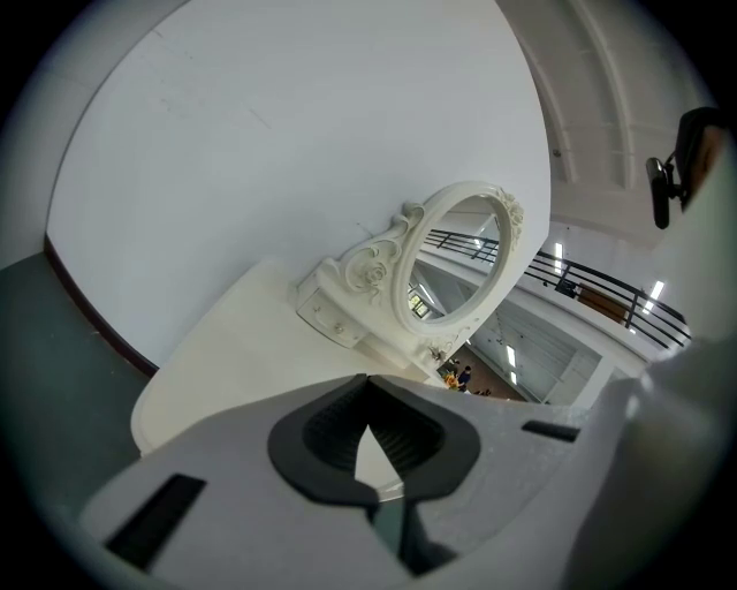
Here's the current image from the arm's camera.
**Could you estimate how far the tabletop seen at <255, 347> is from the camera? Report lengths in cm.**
19.7 cm or so.

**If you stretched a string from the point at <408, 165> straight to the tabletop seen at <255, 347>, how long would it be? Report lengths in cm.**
Straight line: 57.1 cm.

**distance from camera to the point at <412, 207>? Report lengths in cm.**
It's roughly 46.3 cm from the lens.

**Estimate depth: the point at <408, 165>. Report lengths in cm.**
Estimated at 43.7 cm.

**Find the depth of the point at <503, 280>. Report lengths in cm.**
74.1 cm, roughly.

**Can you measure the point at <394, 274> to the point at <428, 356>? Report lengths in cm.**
Around 37.5 cm.

